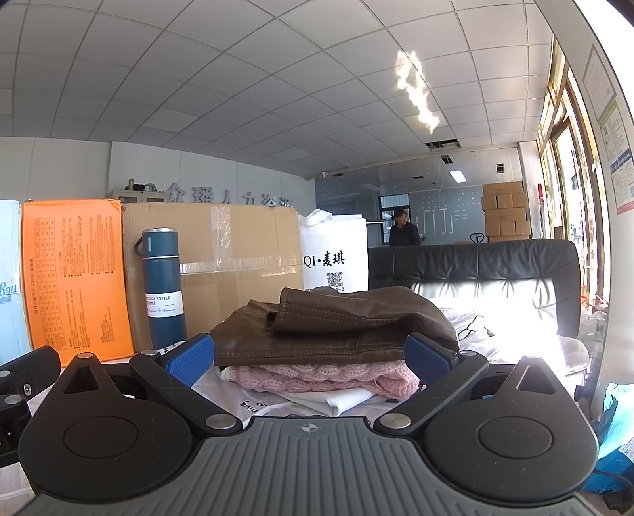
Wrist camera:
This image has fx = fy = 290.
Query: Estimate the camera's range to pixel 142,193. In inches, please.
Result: Looks like 127.3 in.
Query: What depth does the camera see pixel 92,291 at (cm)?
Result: Maybe 39.8 cm.
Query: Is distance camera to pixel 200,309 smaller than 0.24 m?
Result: No
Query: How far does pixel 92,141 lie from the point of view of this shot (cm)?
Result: Pixel 92,141 sits about 290.6 cm away.
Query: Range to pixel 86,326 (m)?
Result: Pixel 86,326 sits about 0.386 m away.
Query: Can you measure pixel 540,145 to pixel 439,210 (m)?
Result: They're about 2.681 m apart.
